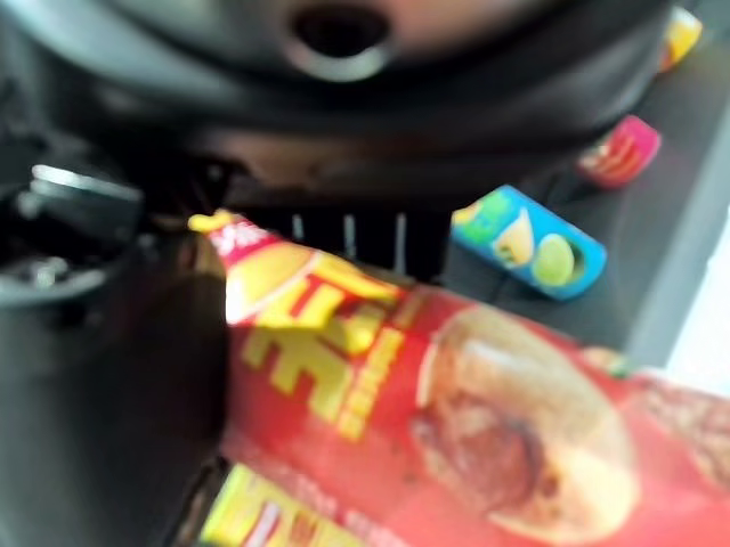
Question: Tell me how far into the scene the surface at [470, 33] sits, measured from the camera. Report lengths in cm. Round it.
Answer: 4 cm

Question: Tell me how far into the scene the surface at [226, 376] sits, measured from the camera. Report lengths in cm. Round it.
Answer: 8 cm

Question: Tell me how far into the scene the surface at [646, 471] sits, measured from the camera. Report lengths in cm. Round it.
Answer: 6 cm

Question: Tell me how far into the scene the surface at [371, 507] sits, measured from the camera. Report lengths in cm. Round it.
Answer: 7 cm

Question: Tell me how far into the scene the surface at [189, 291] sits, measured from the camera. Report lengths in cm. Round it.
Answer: 7 cm

